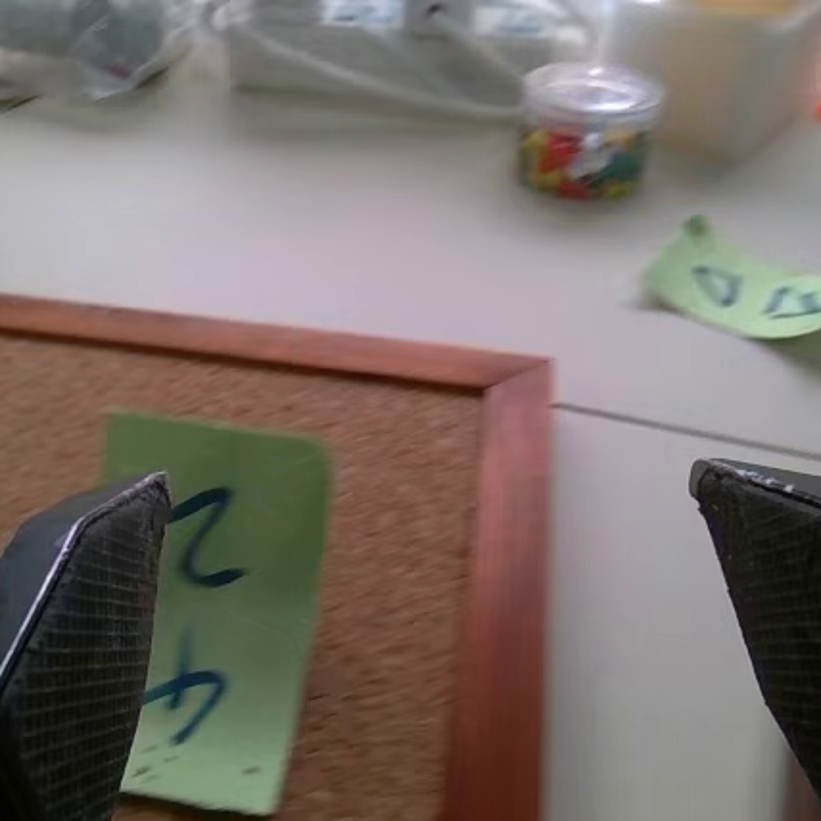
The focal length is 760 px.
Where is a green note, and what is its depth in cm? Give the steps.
Location: (248, 522)
Edge pixels: (184, 801), (222, 427)
Span in pixels = √((222 − 184)² + (801 − 427)²) = 376 px
Actual span ≈ 7.2 cm
Distance = focal length × actual span ÷ span in pixels = 760 × 7.2 ÷ 376 = 14.6 cm
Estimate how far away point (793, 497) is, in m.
0.08
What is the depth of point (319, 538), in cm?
15.6
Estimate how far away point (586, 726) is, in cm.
15.3
